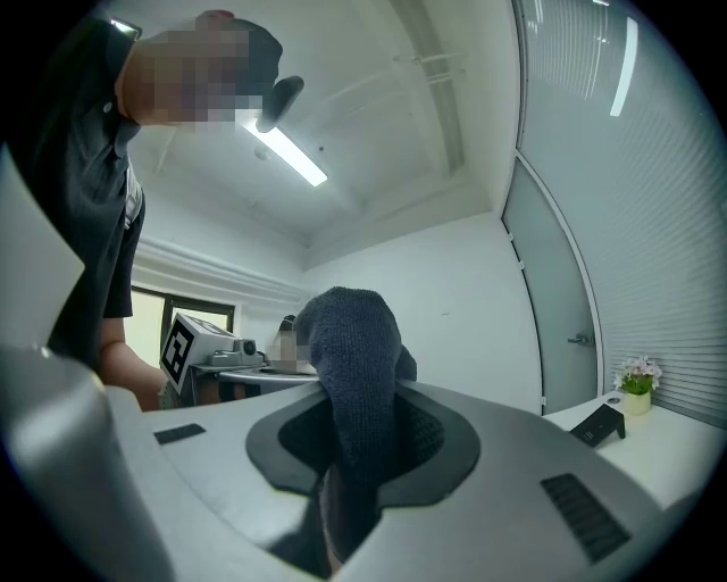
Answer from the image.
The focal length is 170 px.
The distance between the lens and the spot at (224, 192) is 1.9 m.
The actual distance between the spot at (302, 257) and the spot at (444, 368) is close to 2.9 m.
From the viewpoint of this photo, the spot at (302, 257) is 3.1 m away.
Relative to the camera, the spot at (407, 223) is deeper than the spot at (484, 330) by 0.7 m.
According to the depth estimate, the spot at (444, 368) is 1.6 m from the camera.
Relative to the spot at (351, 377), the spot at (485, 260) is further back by 1.5 m.
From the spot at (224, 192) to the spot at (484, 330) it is 3.8 m.
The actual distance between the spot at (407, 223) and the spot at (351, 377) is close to 2.4 m.
